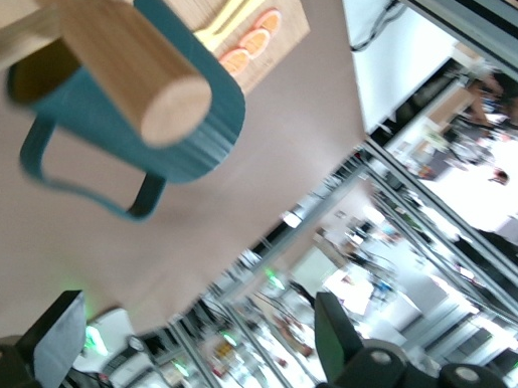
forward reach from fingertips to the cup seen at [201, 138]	3.1 cm
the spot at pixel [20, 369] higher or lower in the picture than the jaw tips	lower
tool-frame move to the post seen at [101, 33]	left 2.5 cm, up 10.4 cm, back 4.5 cm
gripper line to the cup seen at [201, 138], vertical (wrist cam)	up 7.4 cm
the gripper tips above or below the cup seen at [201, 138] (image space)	below
